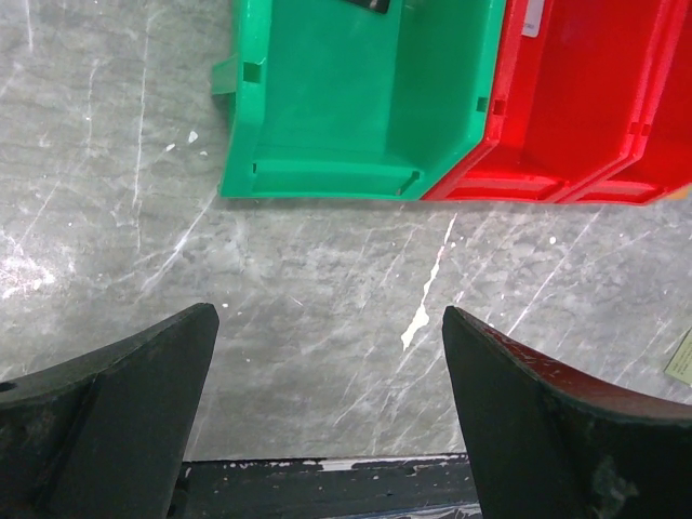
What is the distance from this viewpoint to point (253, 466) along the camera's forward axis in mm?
314

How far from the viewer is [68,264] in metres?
0.222

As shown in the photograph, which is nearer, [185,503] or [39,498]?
[39,498]

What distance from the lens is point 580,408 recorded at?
0.210 feet

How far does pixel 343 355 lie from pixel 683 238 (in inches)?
16.51

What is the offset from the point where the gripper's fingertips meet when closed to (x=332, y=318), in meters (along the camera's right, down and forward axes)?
(-0.010, 0.021, 0.154)

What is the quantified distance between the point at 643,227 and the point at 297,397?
1.261 feet

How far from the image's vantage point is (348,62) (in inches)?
9.81

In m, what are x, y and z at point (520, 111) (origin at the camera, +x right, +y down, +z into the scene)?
(0.130, -0.111, 0.312)

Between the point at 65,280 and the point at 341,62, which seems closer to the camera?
the point at 65,280

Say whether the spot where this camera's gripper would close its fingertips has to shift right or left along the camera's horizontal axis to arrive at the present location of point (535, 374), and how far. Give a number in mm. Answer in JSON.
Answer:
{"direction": "right", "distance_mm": 37}

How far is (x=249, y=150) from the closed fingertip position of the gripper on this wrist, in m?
0.086

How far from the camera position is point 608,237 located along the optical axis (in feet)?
1.339

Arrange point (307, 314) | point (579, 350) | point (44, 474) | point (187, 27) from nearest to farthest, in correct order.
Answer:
point (44, 474) < point (187, 27) < point (307, 314) < point (579, 350)

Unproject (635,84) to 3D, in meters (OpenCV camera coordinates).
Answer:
(0.173, -0.106, 0.250)

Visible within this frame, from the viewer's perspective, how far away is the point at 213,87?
218mm

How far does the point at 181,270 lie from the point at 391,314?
0.514ft

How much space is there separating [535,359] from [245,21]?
0.145 metres

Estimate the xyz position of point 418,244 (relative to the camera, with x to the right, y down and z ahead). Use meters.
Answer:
(0.055, -0.013, 0.314)

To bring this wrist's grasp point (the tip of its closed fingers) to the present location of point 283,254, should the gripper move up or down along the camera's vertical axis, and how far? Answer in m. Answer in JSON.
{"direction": "up", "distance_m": 0.024}

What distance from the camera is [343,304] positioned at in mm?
303

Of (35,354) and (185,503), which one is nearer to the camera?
(35,354)

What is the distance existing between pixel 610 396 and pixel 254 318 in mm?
231

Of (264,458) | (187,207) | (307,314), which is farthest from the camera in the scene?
(264,458)

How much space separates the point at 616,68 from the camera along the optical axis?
10.18 inches

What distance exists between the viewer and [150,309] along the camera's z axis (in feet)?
0.812

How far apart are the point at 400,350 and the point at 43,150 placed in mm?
266
